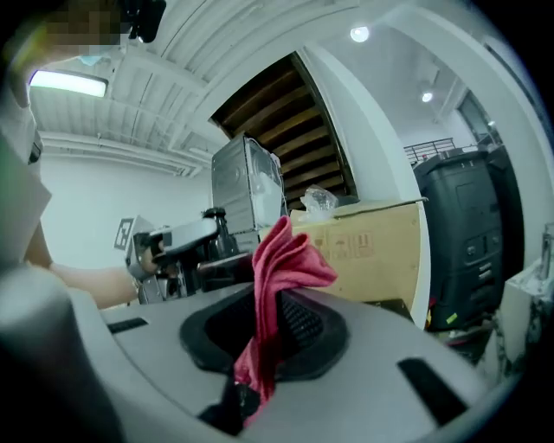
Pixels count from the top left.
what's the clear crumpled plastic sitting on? It's on top of the cardboard box.
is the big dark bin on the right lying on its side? No, it's standing upright.
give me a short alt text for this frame Fisheye view of a pinkish-red cloth held up over a pale work surface in a white-walled workshop.
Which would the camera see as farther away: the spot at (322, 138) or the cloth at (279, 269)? spot at (322, 138)
